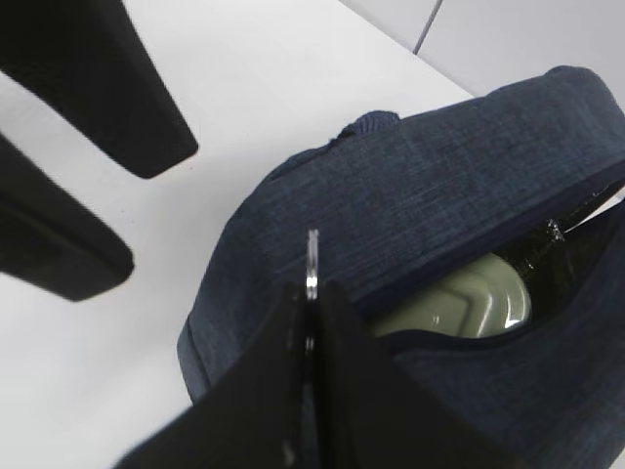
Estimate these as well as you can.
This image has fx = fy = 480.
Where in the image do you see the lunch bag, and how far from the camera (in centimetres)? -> (470, 186), 16.0 cm
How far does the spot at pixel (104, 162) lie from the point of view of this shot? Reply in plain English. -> The camera is 34.6 cm from the spot at pixel (104, 162).
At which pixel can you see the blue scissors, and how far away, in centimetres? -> I can't tell, because I don't see any blue scissors.
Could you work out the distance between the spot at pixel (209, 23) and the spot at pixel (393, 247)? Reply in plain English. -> Best guess: 37.3 cm.
